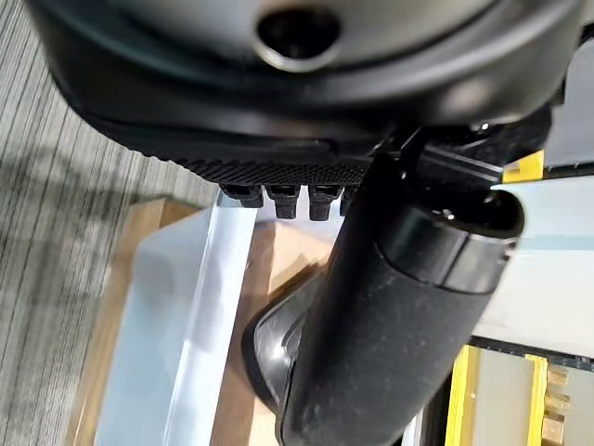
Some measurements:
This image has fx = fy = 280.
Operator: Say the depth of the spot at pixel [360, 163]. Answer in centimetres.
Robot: 7.3 centimetres.
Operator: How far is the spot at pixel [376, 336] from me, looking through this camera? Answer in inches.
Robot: 2.8 inches.
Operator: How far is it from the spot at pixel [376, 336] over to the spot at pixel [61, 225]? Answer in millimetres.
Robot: 604 millimetres.
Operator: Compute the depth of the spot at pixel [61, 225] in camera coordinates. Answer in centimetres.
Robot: 48.1 centimetres.
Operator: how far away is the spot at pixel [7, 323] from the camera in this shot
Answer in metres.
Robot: 0.432 metres.
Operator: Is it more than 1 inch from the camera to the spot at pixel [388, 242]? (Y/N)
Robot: Y.
